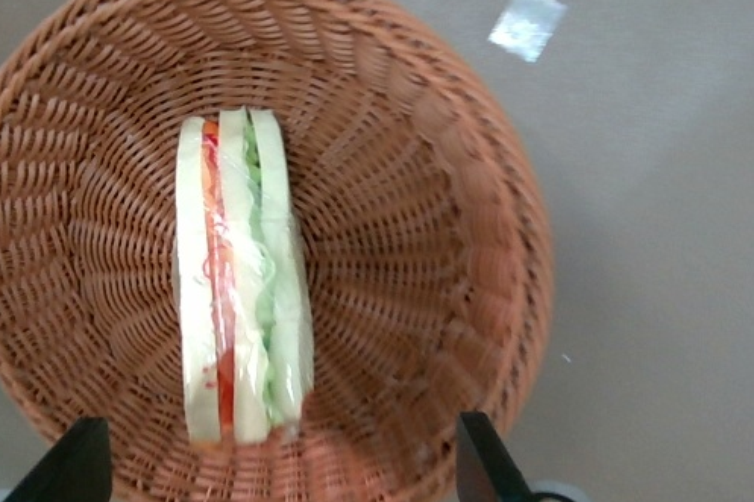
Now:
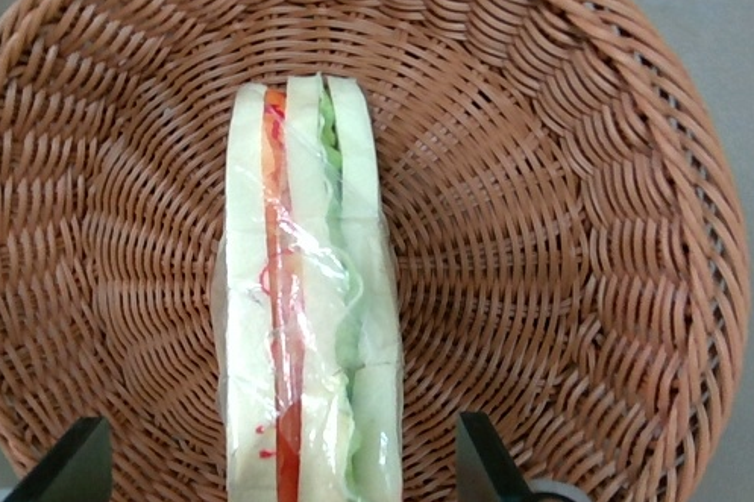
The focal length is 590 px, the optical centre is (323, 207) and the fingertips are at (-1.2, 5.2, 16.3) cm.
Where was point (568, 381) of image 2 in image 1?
[450, 328]
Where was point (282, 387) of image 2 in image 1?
[219, 340]
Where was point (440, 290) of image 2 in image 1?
[349, 265]
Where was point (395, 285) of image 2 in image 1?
[301, 265]
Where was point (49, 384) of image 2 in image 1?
[51, 357]
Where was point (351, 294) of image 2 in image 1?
[266, 275]
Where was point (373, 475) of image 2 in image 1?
[282, 394]
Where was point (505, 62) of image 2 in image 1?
[386, 90]
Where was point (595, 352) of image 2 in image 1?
[467, 305]
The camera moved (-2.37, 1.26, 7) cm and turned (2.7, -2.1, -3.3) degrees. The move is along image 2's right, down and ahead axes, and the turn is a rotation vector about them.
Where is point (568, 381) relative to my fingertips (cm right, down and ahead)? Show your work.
Match in image 1: (450, 328)
Lens distortion: small
With the camera's turn undone = (450, 328) rotated by (-2.7, 2.1, 3.3) degrees = (466, 366)
Disparity in x = 466 − 568 = -102 px
Pixels from centre = 466 − 323 = 143 px
Depth = (focal length × move right − pixels from centre × move ahead) / disparity = (590 × (-2.37) − 143 × 7) / (-102) = (-1398.3 − 1001) / (-102) = -2399.3 / (-102) = 23.5 cm
Right of the camera = (x − centre x) × depth / focal length = (568 − 323) × 23.5 / 590 = 9.8 cm
Down from the camera = (y − centre y) × depth / focal length = (381 − 207) × 23.5 / 590 = 6.9 cm
Offset = (right, down, depth) − fingertips = (9.8, 6.9, 23.5) − (-1.2, 5.2, 16.3) = (11.0, 1.7, 7.2) cm
Between the fingers? no
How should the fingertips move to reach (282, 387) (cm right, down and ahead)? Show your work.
Match in image 1: (219, 340)
Lens distortion: small
With the camera's turn undone = (219, 340) rotated by (-2.7, 2.1, 3.3) degrees = (232, 363)
Disparity in x = 232 − 282 = -50 px
Pixels from centre = 232 − 323 = -91 px
Depth = (focal length × move right − pixels from centre × move ahead) / disparity = (590 × (-2.37) − (-91) × 7) / (-50) = (-1398.3 − (-637)) / (-50) = -761.3 / (-50) = 15.2 cm
Right of the camera = (x − centre x) × depth / focal length = (282 − 323) × 15.2 / 590 = -1.1 cm
Down from the camera = (y − centre y) × depth / focal length = (387 − 207) × 15.2 / 590 = 4.6 cm
Offset = (right, down, depth) − fingertips = (-1.1, 4.6, 15.2) − (-1.2, 5.2, 16.3) = (0.1, -0.6, -1.1) cm
Between the fingers? yes
